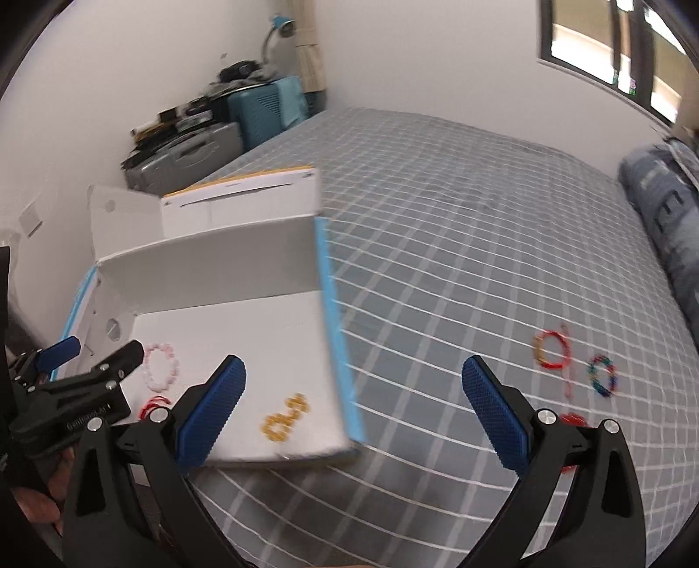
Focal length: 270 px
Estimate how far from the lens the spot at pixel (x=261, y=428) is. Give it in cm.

Around 23.9 cm.

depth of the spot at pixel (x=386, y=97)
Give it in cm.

Around 99.9 cm.

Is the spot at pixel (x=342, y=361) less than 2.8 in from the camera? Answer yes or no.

No.

